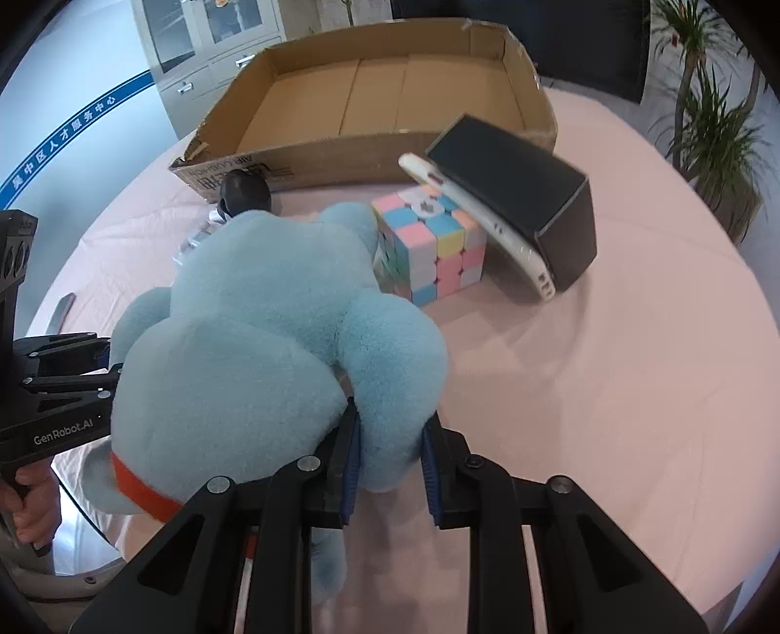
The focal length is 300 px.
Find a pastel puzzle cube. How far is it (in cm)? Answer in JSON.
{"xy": [432, 245], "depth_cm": 15.9}
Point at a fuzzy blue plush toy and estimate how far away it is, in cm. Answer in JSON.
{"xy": [231, 421], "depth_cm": 7.9}
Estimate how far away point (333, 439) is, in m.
0.09
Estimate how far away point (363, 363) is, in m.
0.10
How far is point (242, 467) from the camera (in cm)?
8.0
